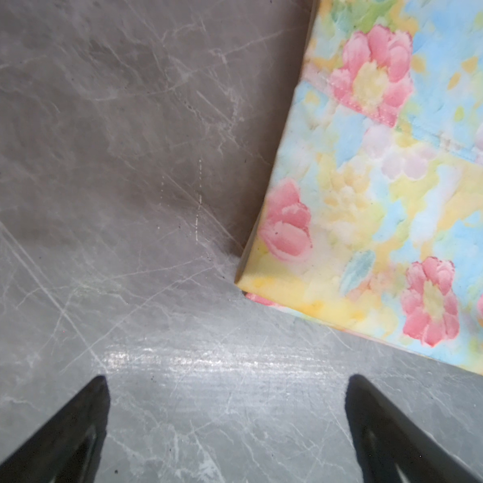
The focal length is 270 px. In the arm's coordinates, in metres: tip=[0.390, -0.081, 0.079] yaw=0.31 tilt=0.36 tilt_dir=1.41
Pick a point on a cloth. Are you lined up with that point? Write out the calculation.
Cloth: pixel (439, 234)
Spot straight below the gripper: (213, 313)
Error right in the image ~ 0.128 m
Error up in the image ~ 0.043 m
Image right, in the arm's axes = (cos(yaw), sin(yaw)) = (cos(0.31), sin(0.31)) = (0.952, 0.305)
Image up, in the arm's axes = (-sin(yaw), cos(yaw)) = (-0.305, 0.952)
Move = error right * image right + error up * image up = 0.128 * (0.952, 0.305) + 0.043 * (-0.305, 0.952) = (0.109, 0.080) m
Target = tip + move = (0.390, -0.081) + (0.109, 0.080) = (0.499, -0.001) m
Distance to move = sqrt(0.109**2 + 0.080**2) = 0.135 m
Lined up (within 0.02 m)? 0.135 >= 0.02, so no
